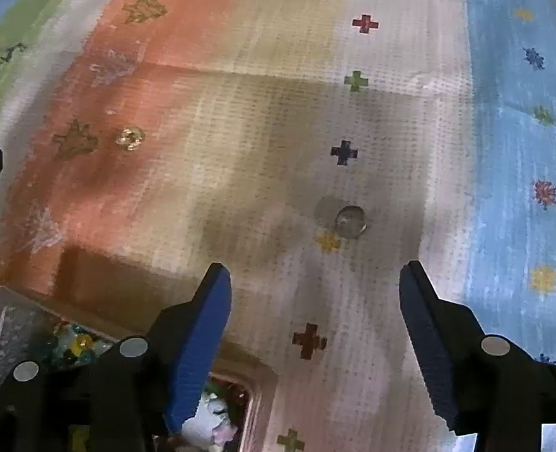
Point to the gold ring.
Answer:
(130, 137)

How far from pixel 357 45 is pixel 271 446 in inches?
10.60

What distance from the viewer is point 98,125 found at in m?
0.256

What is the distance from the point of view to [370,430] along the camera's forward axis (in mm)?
179

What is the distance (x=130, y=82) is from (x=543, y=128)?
309 mm

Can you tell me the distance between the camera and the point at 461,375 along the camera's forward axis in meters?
0.070

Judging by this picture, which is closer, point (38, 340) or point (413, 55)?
point (38, 340)

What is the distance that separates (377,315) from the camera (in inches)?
7.96

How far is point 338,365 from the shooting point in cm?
19.6

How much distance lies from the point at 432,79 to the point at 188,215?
0.618 feet

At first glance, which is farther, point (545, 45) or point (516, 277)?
point (545, 45)

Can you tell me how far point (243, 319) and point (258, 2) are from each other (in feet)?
0.802

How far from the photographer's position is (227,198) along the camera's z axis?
0.765ft

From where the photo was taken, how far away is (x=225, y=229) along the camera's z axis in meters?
0.227

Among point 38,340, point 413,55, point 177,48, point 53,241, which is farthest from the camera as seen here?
point 177,48

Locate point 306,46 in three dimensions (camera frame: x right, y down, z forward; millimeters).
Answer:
(19, -130, 262)

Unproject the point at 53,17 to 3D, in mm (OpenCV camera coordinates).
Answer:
(-234, -198, 302)

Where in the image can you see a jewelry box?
(253,436)

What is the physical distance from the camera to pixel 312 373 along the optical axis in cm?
19.6
